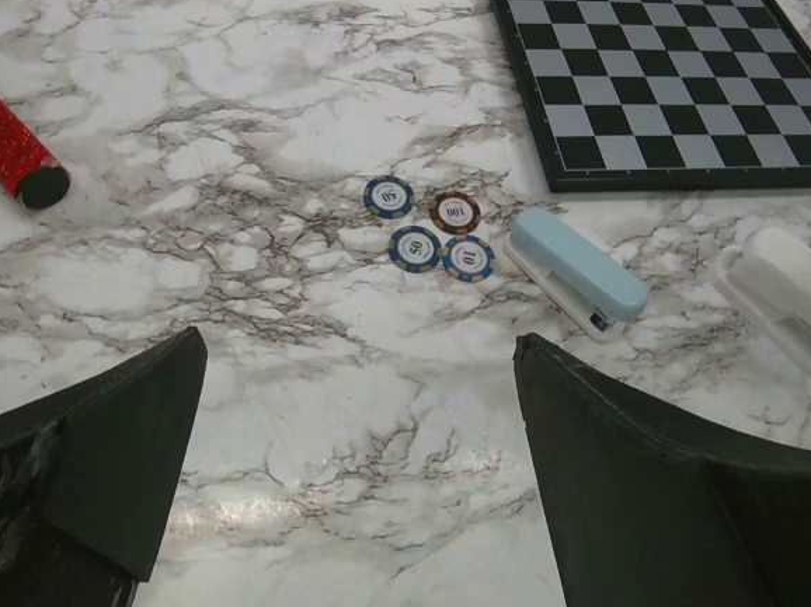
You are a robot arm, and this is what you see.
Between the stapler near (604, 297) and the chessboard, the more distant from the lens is the chessboard.
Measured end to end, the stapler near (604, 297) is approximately 10.3 centimeters.
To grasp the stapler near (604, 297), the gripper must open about 5.0 centimeters.
